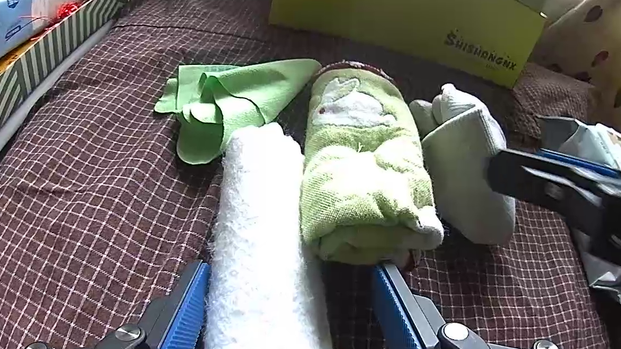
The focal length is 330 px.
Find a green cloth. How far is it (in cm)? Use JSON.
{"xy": [366, 206], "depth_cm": 11.6}
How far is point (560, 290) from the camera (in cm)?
14.7
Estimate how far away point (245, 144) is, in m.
0.139
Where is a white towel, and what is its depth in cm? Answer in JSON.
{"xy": [267, 328], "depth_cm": 10.3}
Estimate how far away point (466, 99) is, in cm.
15.5
